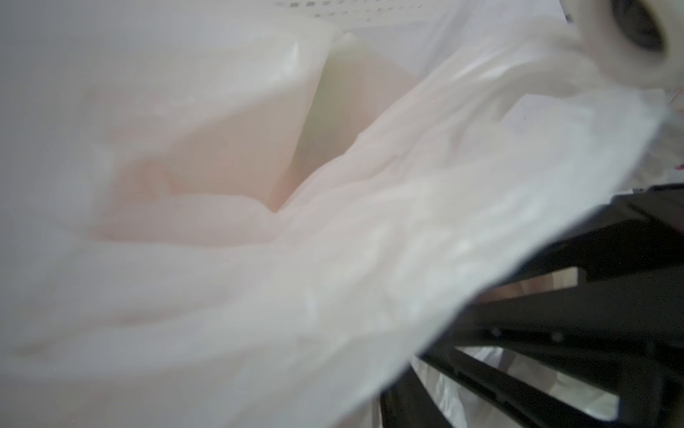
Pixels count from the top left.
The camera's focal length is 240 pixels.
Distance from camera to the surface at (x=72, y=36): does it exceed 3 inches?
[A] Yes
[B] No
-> [A]
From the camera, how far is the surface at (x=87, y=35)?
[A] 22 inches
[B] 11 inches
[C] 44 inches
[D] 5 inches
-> [D]
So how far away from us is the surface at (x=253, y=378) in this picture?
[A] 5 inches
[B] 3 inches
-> [B]
